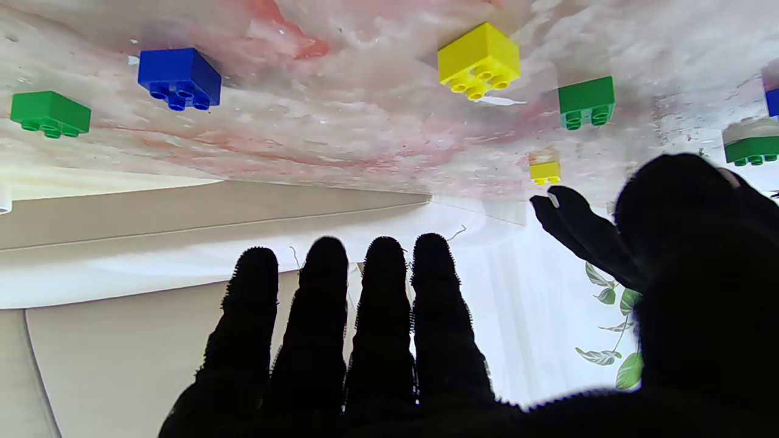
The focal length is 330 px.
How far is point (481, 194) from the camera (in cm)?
62.2
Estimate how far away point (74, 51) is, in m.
0.184
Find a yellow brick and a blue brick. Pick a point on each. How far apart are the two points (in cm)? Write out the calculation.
Yellow brick: pixel (480, 60), depth ≈ 16.7 cm
Blue brick: pixel (179, 75), depth ≈ 18.1 cm
Gap in the image plane ≈ 16.0 cm
Depth gap = 18.1 - 16.7 = 1.4 cm
Straight-line distance = sqrt(gap in the image plane^2 + depth gap^2) = sqrt(16.0^2 + 1.4^2) = 16.1 cm
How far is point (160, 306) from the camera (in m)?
0.427
